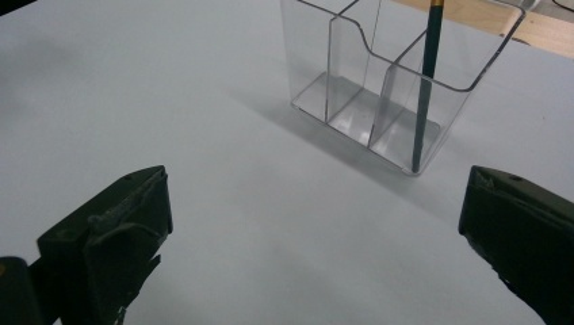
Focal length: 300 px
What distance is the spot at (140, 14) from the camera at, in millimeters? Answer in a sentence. The spot at (140, 14) appears at a camera distance of 376 millimeters.
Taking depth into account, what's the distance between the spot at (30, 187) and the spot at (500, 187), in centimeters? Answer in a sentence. The spot at (30, 187) and the spot at (500, 187) are 31.6 centimeters apart.
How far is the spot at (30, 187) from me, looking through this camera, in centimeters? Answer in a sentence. The spot at (30, 187) appears at a camera distance of 24.3 centimeters.
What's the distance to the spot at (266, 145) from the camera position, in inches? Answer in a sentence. The distance from the camera to the spot at (266, 145) is 9.7 inches.
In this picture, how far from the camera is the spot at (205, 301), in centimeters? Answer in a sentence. The spot at (205, 301) is at a depth of 18.4 centimeters.
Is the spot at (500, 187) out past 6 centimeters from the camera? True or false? True
